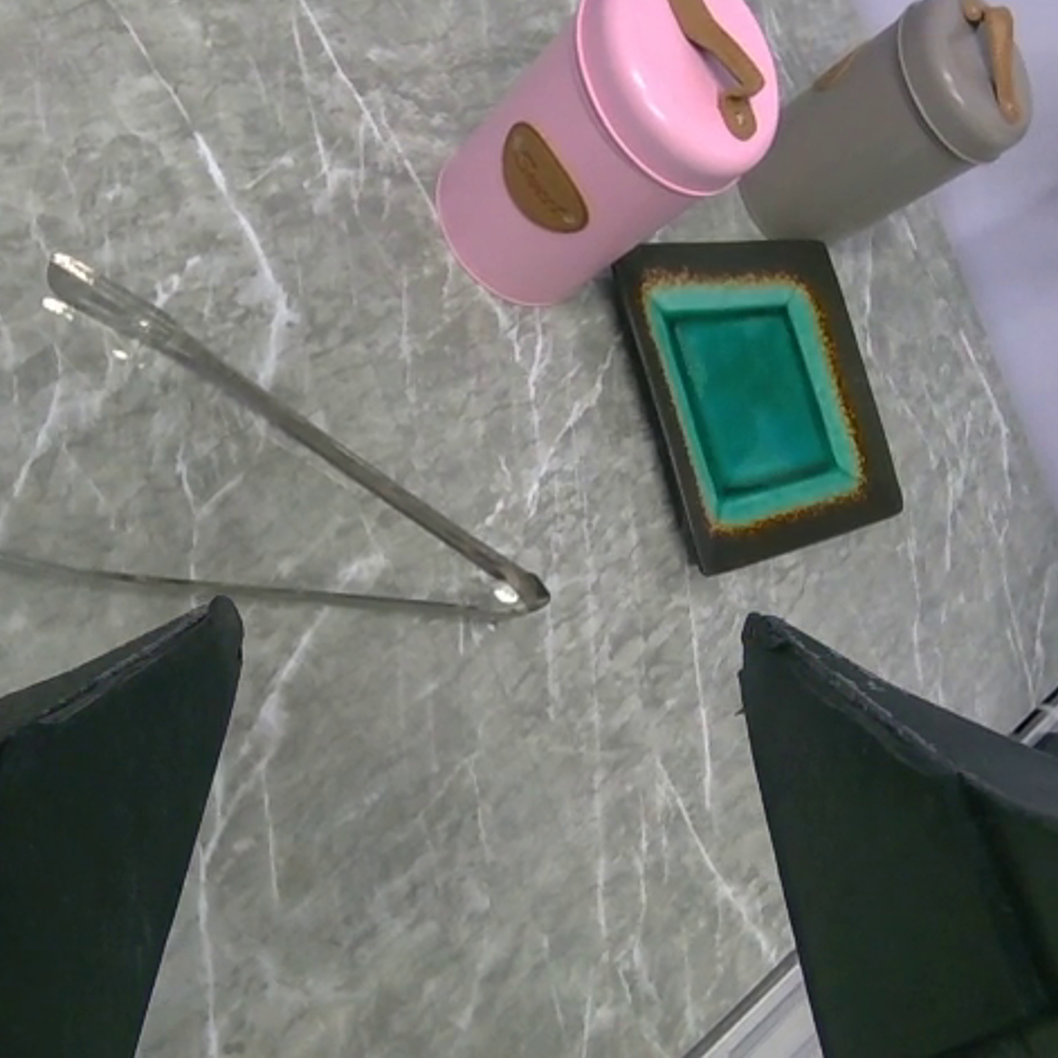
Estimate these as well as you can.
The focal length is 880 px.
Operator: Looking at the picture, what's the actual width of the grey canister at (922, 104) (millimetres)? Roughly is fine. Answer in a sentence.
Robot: To fit around the grey canister at (922, 104), the fingers should spread 102 millimetres.
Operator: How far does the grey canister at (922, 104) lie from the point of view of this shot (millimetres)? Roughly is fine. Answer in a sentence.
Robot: Seen from the camera, the grey canister at (922, 104) lies at a depth of 525 millimetres.
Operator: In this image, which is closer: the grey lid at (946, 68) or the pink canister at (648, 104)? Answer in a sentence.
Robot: Between the grey lid at (946, 68) and the pink canister at (648, 104), the lens is nearest to the pink canister.
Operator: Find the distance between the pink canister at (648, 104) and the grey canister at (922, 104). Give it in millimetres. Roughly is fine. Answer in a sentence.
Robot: The real-world distance between the pink canister at (648, 104) and the grey canister at (922, 104) is approximately 254 millimetres.
